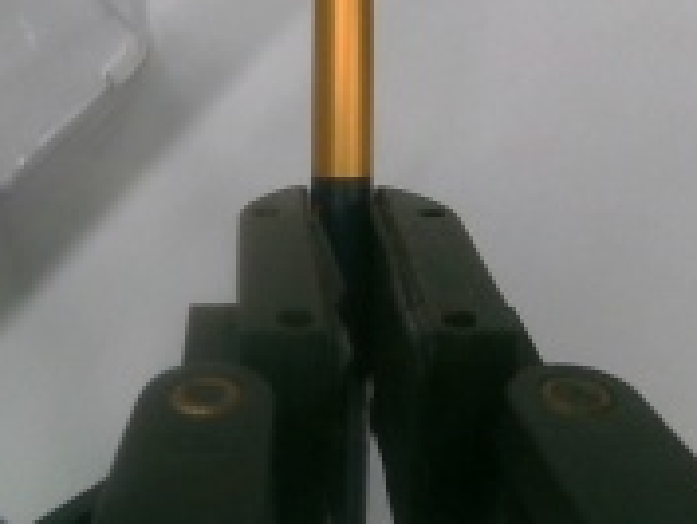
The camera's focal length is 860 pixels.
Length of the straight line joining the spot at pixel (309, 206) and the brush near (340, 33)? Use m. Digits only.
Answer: 0.019
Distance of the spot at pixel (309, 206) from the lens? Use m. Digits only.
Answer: 0.094
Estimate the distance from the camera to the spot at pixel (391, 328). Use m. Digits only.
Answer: 0.086
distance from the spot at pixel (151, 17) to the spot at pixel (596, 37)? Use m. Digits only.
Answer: 0.091
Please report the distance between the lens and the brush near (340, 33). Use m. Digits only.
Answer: 0.089
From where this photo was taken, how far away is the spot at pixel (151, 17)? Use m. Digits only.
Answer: 0.161
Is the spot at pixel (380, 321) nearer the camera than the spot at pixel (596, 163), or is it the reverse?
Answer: spot at pixel (380, 321)
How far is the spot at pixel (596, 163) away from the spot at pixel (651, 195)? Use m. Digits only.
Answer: 0.013
